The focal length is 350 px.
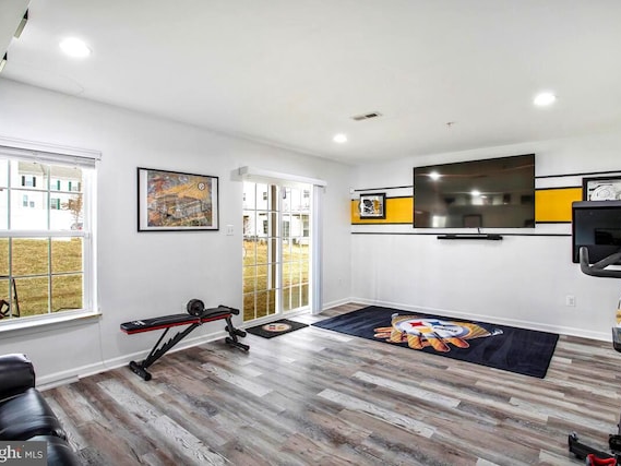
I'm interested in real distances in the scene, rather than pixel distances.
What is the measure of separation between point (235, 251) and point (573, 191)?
4.26 metres

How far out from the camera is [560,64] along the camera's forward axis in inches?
95.7

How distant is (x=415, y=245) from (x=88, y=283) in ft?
14.3

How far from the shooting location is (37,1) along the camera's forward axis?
1.83 metres

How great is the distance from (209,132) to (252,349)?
252 centimetres

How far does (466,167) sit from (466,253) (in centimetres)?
125

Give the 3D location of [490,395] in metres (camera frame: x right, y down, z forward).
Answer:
(1.43, 1.29, 2.75)

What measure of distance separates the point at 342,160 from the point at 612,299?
409 cm

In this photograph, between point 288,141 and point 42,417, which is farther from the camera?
point 288,141

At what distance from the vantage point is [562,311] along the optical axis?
4328 millimetres

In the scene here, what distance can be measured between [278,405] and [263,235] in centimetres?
261

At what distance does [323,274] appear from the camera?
571cm

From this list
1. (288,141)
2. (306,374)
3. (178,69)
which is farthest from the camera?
(288,141)

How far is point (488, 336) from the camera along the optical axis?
421 cm

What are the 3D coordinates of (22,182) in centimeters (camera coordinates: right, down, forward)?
(-237, -41, 297)

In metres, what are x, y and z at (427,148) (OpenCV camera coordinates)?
(1.69, -1.22, 5.04)

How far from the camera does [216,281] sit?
13.9 ft

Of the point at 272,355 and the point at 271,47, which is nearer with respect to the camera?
the point at 271,47

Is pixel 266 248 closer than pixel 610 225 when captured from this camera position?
No

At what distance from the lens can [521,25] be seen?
197 centimetres

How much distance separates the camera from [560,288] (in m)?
4.33

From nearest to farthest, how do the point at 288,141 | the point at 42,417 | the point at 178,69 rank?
the point at 42,417, the point at 178,69, the point at 288,141

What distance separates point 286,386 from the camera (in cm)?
294
